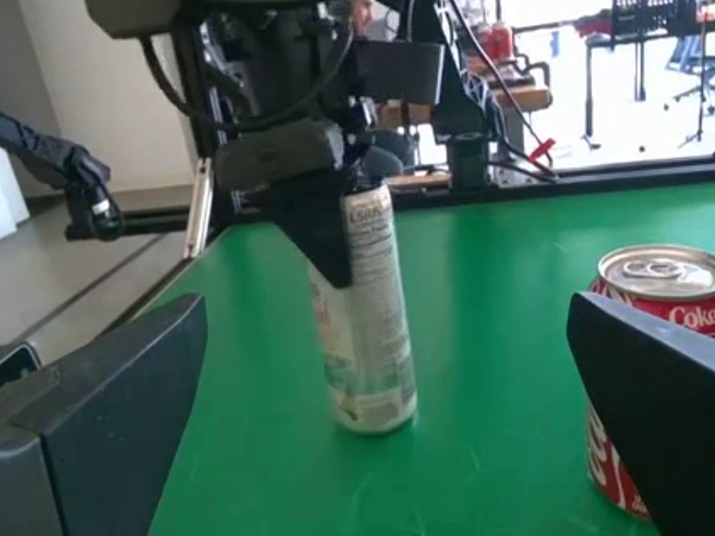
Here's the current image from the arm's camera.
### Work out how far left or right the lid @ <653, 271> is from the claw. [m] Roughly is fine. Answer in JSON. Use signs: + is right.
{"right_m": 0.12}

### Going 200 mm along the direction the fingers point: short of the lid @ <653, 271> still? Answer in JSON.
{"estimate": false}

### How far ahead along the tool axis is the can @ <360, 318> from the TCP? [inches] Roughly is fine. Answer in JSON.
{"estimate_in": 7}

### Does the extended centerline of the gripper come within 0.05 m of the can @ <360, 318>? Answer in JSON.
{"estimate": false}

